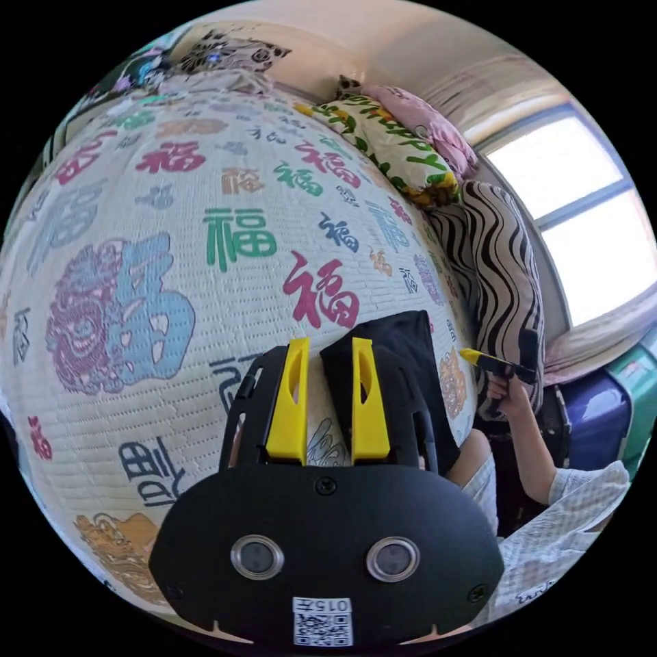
I want to know how far pixel (220, 182) is from the camera. 23.5 cm.
I want to know how far pixel (191, 382) is from the camera. 16.3 cm.
I want to know how far pixel (443, 269) is from the camera. 77.8 cm.
I want to know how far pixel (417, 203) is from the camera. 87.7 cm.
